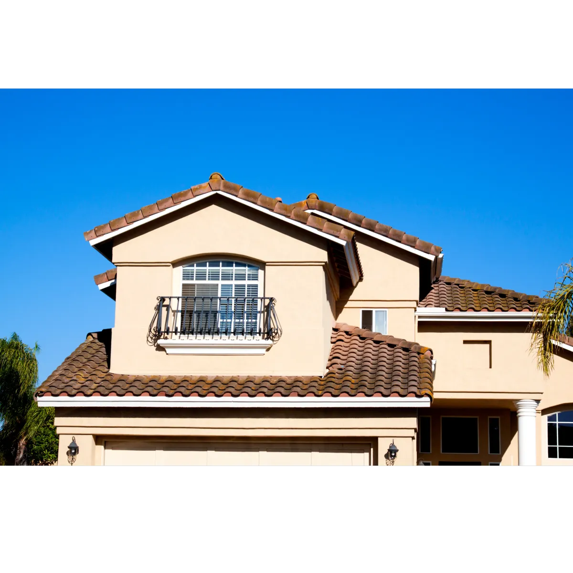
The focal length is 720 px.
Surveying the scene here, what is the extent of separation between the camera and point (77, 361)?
15430mm

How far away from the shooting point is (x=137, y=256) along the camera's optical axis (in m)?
15.0

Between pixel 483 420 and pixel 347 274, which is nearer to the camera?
pixel 347 274

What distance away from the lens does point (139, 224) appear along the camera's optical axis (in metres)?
14.8

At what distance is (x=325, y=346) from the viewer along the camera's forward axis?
15.0 meters

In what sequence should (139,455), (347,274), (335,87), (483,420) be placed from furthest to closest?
(483,420), (347,274), (139,455), (335,87)

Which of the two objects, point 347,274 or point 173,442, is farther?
point 347,274

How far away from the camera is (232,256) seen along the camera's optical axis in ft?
49.1

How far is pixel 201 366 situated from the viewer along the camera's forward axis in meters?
14.7

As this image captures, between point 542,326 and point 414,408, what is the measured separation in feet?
9.33

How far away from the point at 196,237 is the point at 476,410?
33.7 ft

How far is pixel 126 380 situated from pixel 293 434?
353 cm

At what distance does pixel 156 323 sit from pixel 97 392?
183cm

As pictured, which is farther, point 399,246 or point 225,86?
point 399,246

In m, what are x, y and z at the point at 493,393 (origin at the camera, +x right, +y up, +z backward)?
(5.29, -2.74, -18.36)

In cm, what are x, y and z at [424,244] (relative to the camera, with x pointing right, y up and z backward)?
(343, 104, -1786)

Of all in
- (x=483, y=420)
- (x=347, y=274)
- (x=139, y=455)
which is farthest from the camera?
(x=483, y=420)

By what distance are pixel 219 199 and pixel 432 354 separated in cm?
563

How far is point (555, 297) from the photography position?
42.9ft

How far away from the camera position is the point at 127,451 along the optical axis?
14461 millimetres

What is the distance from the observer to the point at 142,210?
14867 mm

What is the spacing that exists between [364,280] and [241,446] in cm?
594

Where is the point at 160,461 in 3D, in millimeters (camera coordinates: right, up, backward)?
(-2547, -3529, -14484)
